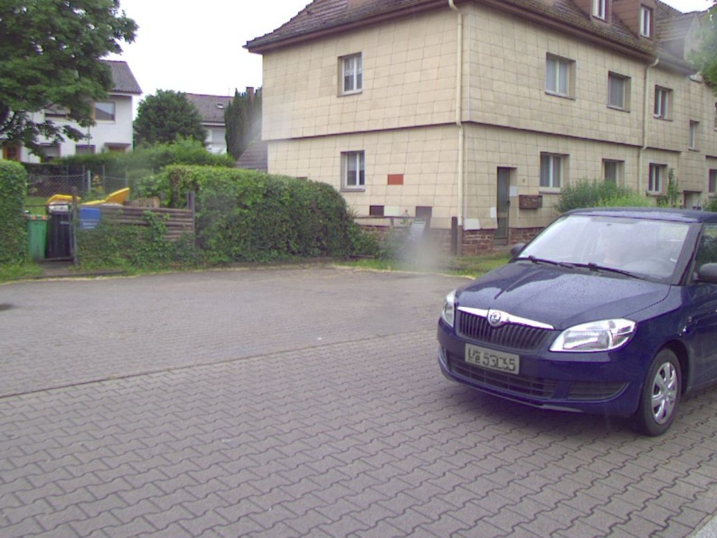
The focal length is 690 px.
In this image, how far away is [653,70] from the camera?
2333 cm

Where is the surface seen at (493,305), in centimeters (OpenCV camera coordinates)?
(91, 24, 472)

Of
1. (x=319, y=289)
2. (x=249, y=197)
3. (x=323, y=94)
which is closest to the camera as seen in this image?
(x=319, y=289)

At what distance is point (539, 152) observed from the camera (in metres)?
18.8

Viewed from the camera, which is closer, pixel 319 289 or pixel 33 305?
pixel 33 305

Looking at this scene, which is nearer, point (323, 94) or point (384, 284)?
point (384, 284)

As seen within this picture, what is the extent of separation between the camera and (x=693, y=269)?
4947 millimetres

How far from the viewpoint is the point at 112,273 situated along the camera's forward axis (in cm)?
1247

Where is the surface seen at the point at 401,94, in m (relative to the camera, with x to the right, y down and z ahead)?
(1.12, -4.39, 17.74)

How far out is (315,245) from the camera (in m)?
16.9

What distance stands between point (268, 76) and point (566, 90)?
30.1 feet

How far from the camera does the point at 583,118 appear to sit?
66.1ft

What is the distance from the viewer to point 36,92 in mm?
26861

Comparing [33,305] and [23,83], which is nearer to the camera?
[33,305]

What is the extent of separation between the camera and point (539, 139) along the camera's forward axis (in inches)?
741

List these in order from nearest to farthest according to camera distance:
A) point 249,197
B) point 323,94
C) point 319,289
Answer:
point 319,289 → point 249,197 → point 323,94

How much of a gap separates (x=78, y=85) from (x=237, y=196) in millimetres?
12933

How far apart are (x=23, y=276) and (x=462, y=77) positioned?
10.6 metres

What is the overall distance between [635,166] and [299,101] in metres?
11.4

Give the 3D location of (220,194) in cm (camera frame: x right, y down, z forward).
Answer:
(-304, -158, 1487)

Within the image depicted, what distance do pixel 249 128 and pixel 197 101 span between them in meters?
23.9

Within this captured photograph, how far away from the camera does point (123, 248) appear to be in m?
13.3

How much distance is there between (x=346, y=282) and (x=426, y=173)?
19.0 ft
